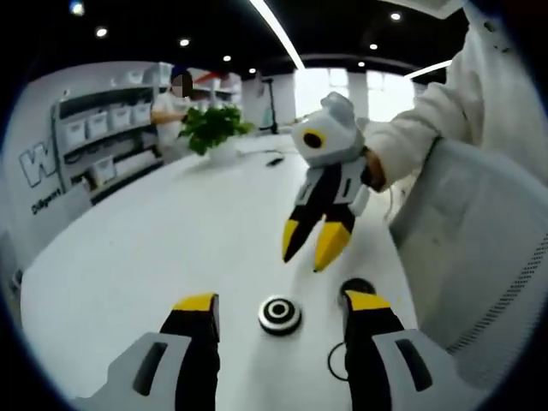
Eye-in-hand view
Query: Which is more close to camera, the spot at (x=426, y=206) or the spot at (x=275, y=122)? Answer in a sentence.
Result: Between the spot at (x=426, y=206) and the spot at (x=275, y=122), the one closer to the camera is the spot at (x=426, y=206).
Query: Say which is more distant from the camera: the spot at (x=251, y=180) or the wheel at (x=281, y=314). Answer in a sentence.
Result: Of the spot at (x=251, y=180) and the wheel at (x=281, y=314), the one farther from the camera is the spot at (x=251, y=180).
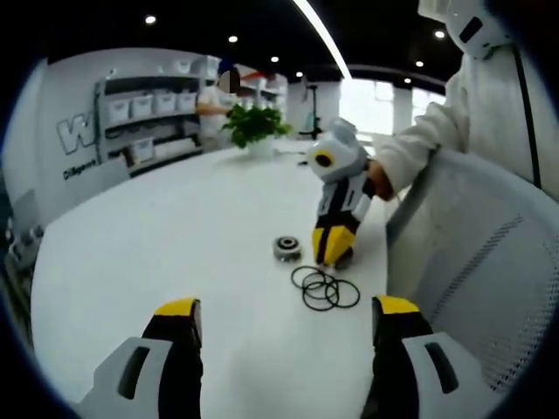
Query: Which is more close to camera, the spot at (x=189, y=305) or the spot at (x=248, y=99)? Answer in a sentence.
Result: Between the spot at (x=189, y=305) and the spot at (x=248, y=99), the one closer to the camera is the spot at (x=189, y=305).
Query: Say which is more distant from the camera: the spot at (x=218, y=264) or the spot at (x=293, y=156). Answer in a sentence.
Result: Of the spot at (x=218, y=264) and the spot at (x=293, y=156), the one farther from the camera is the spot at (x=293, y=156).
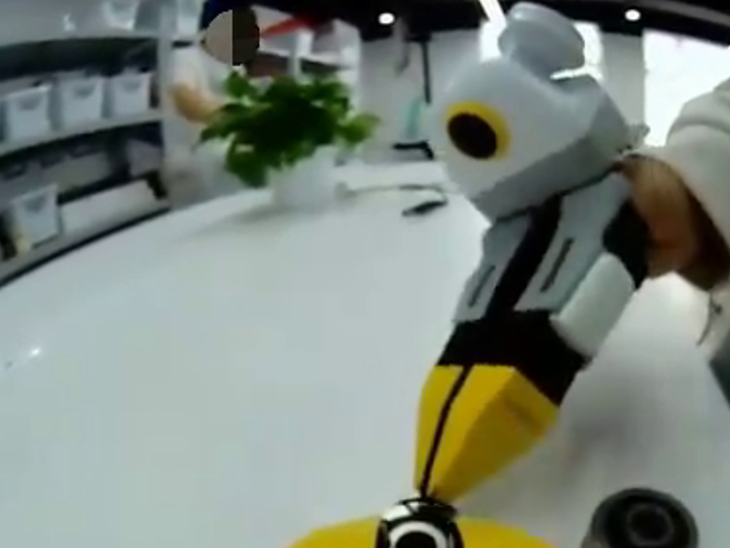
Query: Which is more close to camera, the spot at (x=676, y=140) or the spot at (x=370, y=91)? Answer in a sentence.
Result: Between the spot at (x=676, y=140) and the spot at (x=370, y=91), the one closer to the camera is the spot at (x=676, y=140).
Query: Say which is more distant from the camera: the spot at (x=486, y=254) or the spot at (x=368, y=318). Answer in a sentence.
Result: Of the spot at (x=486, y=254) and the spot at (x=368, y=318), the one farther from the camera is the spot at (x=368, y=318).
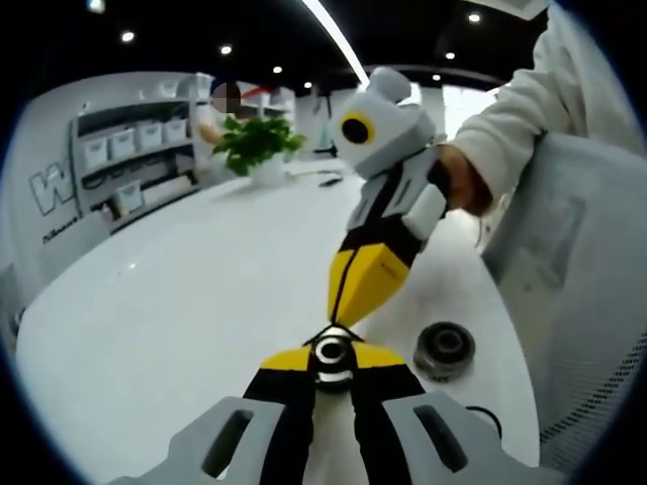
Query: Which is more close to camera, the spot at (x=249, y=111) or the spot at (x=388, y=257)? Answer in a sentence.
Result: Between the spot at (x=249, y=111) and the spot at (x=388, y=257), the one closer to the camera is the spot at (x=388, y=257).
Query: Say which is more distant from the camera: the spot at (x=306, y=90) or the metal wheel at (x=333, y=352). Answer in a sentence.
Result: Of the spot at (x=306, y=90) and the metal wheel at (x=333, y=352), the one farther from the camera is the spot at (x=306, y=90).
